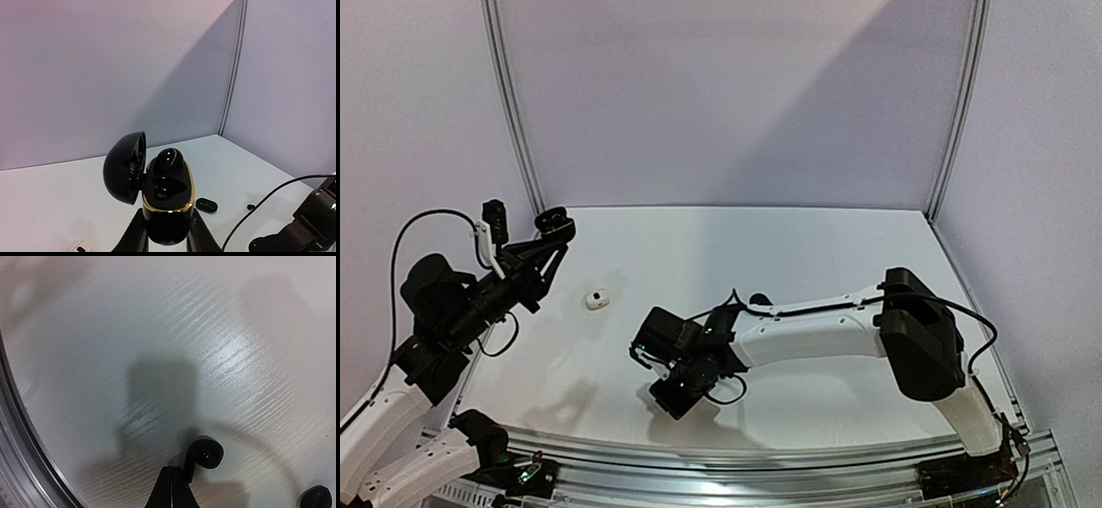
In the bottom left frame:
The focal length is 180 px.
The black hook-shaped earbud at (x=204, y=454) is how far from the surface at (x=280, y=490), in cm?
6.2
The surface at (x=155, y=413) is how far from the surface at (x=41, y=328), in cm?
10.7
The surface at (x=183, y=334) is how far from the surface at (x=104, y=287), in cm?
6.0
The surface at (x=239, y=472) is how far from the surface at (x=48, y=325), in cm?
16.0
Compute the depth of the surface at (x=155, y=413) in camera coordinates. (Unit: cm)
9.5
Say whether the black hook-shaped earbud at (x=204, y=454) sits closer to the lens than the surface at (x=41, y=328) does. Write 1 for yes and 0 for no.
1
